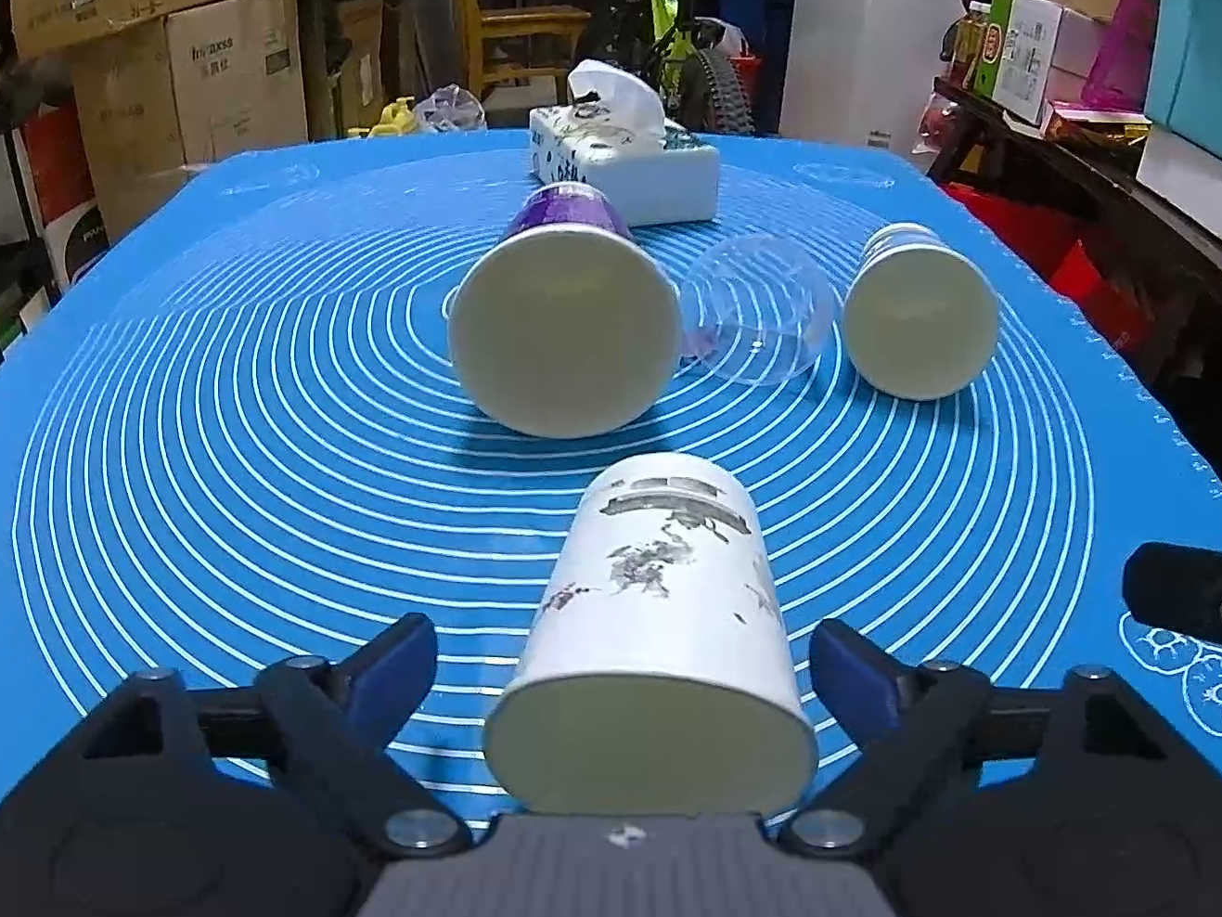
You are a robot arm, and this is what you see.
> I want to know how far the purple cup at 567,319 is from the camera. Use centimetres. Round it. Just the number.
23
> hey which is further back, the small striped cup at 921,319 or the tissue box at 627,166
tissue box
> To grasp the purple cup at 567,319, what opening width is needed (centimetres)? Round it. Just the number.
8
